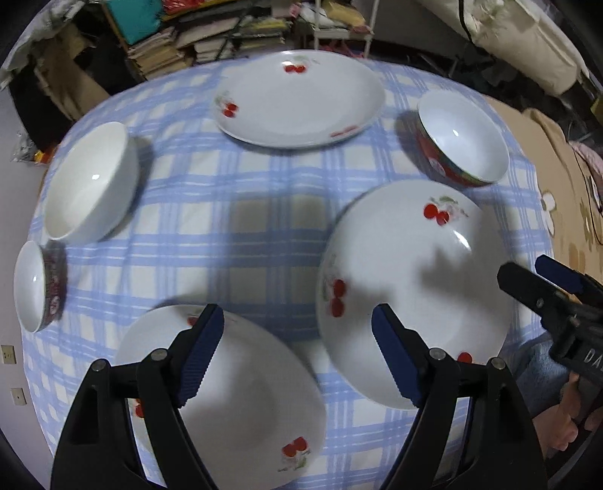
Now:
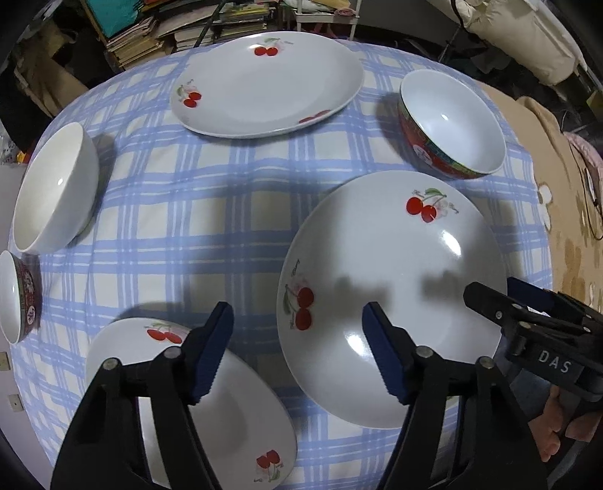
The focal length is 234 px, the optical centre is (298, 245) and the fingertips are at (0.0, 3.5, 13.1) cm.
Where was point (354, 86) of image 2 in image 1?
[377, 105]
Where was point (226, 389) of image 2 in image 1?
[260, 376]
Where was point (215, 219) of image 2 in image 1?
[256, 218]
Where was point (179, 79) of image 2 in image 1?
[216, 90]
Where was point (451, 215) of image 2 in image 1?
[462, 219]
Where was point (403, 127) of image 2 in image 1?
[419, 142]
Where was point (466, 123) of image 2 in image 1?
[475, 138]
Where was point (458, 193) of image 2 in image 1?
[468, 200]
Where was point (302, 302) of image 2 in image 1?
[337, 292]
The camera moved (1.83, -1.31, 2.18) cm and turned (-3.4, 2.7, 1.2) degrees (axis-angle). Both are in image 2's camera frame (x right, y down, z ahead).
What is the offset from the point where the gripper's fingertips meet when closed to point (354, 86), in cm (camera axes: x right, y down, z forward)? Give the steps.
Match in image 1: (377, 105)
Lens distortion: too large to triangulate
Depth ≈ 16.5 cm
Right of the camera ≈ 4.9 cm
Down from the camera ≈ -13.9 cm
From the fingertips = (right, down, depth) - fingertips = (4.9, -13.9, 16.5) - (0.0, 3.5, 13.1) = (4.9, -17.4, 3.4) cm
Would the fingertips close on that exact spot? no
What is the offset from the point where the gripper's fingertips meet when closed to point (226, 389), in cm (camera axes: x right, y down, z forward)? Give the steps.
Match in image 1: (260, 376)
Lens distortion: too large to triangulate
Depth ≈ 13.7 cm
Right of the camera ≈ -5.1 cm
Down from the camera ≈ 10.3 cm
From the fingertips = (right, down, depth) - fingertips = (-5.1, 10.3, 13.7) - (0.0, 3.5, 13.1) = (-5.1, 6.8, 0.6) cm
Would the fingertips close on that exact spot? no
